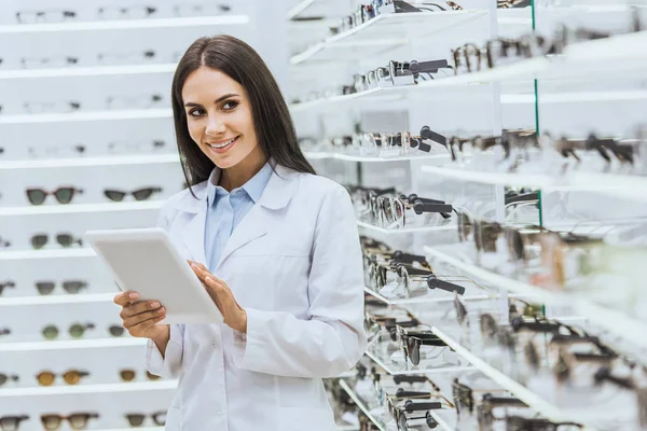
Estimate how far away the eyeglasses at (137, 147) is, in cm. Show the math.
Edges: (107, 148), (167, 144)
Physical size ≈ 39.5 cm
Apparent size = √((167 - 107)² + (148 - 144)²) = 60 px
Focal length ≈ 960 px
Depth = focal length × physical size / apparent size = 960 × 39.5 / 60 = 632.0 cm
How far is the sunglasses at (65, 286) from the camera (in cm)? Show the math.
Edges: (35, 287), (87, 285)
Physical size ≈ 34.5 cm
Apparent size = √((87 - 35)² + (287 - 285)²) = 52 px
Depth = focal length × physical size / apparent size = 960 × 34.5 / 52 = 636.9 cm
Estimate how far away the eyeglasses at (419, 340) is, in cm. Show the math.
Edges: (401, 345), (446, 345)
Physical size ≈ 16.8 cm
Apparent size = 446 - 401 = 45 px
Depth = focal length × physical size / apparent size = 960 × 16.8 / 45 = 358.4 cm
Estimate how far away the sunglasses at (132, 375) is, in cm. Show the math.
Edges: (119, 376), (159, 376)
Physical size ≈ 26.1 cm
Apparent size = 159 - 119 = 40 px
Depth = focal length × physical size / apparent size = 960 × 26.1 / 40 = 626.4 cm
